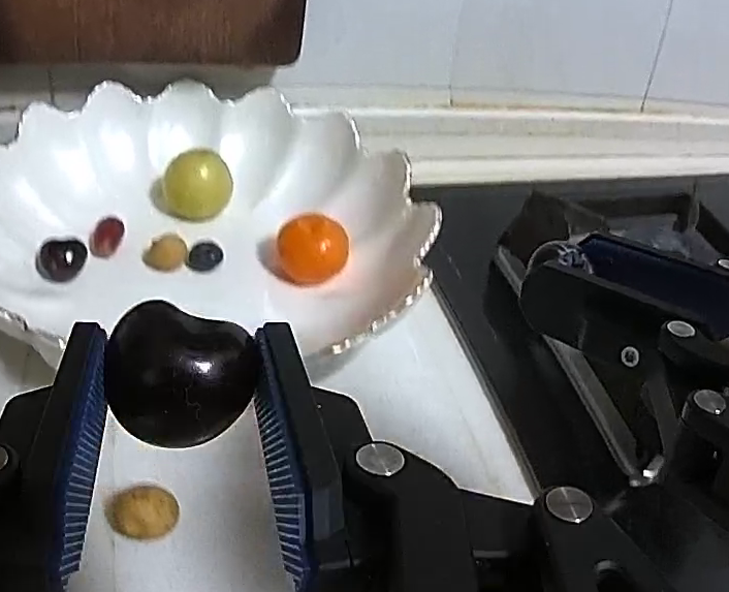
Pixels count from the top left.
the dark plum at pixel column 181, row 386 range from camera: 11 centimeters
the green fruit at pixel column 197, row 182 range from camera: 40 centimeters
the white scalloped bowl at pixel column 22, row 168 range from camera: 36 centimeters
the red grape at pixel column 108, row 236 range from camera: 37 centimeters
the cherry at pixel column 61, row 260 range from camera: 34 centimeters
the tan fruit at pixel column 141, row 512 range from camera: 25 centimeters
